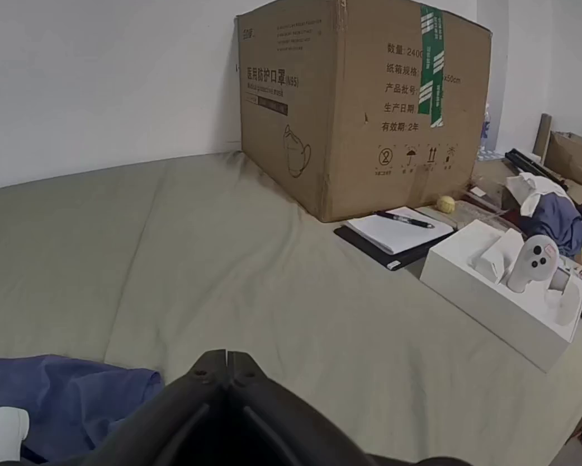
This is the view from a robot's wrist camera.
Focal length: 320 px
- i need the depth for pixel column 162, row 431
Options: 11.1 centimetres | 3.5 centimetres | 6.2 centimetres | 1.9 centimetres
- 6.2 centimetres
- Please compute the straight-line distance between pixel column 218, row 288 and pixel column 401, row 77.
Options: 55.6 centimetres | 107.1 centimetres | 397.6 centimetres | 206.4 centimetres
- 55.6 centimetres
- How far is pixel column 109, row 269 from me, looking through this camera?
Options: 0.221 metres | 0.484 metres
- 0.484 metres
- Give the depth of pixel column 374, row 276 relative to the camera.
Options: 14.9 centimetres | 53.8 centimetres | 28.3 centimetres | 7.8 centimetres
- 53.8 centimetres
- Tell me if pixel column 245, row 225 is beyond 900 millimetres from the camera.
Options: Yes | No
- No
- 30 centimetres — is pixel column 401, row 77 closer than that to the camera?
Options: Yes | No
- No
